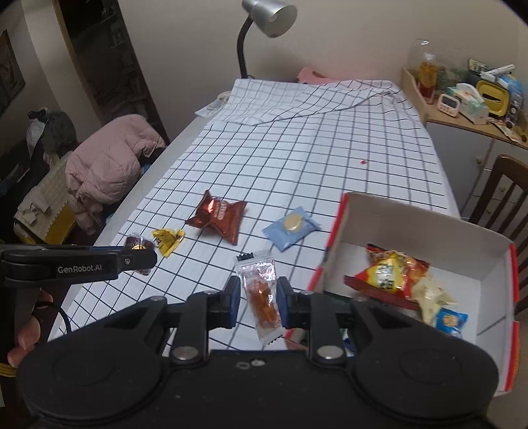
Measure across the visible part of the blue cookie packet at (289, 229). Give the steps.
Physical size ~ 7.9 cm
Opposite edges: (271, 241), (310, 217)
Size in the image = sqrt((310 - 271)**2 + (241 - 217)**2) = 46 px
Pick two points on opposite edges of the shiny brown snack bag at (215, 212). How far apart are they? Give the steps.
Physical size ~ 8.4 cm
Opposite edges: (198, 205), (240, 223)
Size in the image = sqrt((240 - 198)**2 + (223 - 205)**2) = 46 px
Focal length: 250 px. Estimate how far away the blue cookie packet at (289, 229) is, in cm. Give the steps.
Distance from the camera = focal length * physical size / size in the image = 250 * 7.9 / 46 = 42.9 cm
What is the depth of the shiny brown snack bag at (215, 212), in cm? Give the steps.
Distance from the camera = focal length * physical size / size in the image = 250 * 8.4 / 46 = 45.7 cm
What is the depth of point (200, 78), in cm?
103.0
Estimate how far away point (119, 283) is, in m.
0.42
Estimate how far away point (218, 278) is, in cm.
39.5
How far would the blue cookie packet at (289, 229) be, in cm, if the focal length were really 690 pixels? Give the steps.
Distance from the camera = focal length * physical size / size in the image = 690 * 7.9 / 46 = 118.5 cm
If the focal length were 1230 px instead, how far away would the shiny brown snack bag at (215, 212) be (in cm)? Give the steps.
Distance from the camera = focal length * physical size / size in the image = 1230 * 8.4 / 46 = 224.6 cm
